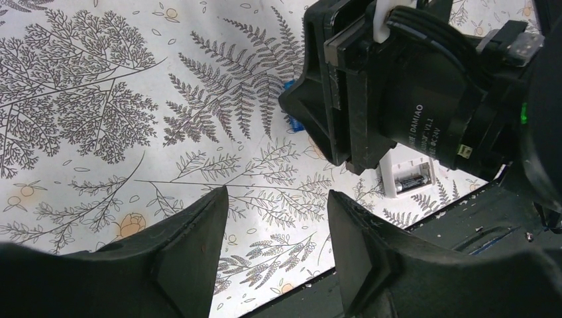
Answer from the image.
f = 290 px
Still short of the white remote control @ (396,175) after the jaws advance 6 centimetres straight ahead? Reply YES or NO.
YES

